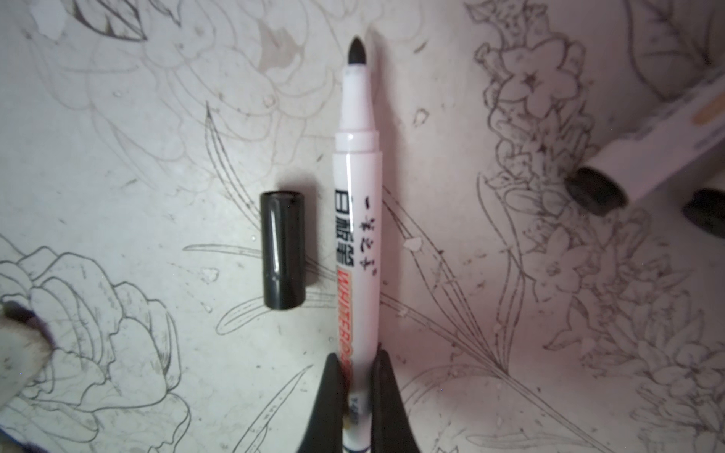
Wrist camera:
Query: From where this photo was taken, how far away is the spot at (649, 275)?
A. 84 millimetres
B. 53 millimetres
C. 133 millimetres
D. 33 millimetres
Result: A.
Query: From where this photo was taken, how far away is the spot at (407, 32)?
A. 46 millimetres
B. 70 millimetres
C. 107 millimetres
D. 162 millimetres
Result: B.
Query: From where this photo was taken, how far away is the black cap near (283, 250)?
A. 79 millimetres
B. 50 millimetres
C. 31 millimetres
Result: A.
